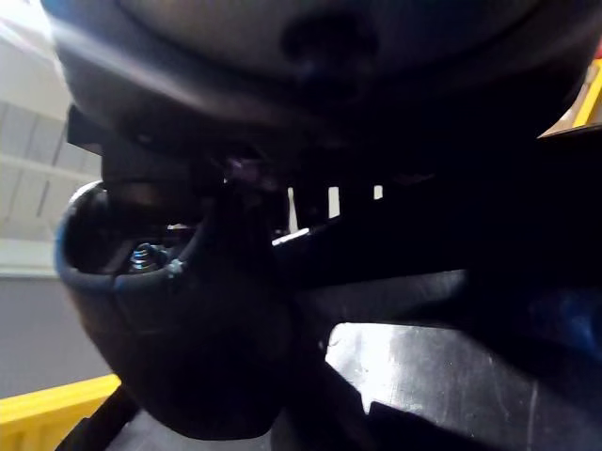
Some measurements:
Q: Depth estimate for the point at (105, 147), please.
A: 2.5 inches
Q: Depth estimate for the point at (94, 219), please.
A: 2.6 inches
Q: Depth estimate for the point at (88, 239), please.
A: 2.6 inches
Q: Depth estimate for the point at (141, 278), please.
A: 2.2 inches
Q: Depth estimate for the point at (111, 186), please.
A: 2.6 inches
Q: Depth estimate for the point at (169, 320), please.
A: 2.4 inches
